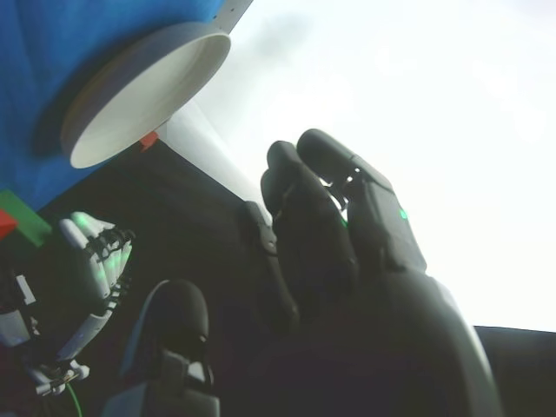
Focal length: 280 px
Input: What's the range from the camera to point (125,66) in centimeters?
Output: 19.6
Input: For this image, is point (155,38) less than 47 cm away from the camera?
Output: yes
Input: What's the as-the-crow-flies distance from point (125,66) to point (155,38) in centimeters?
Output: 2.9
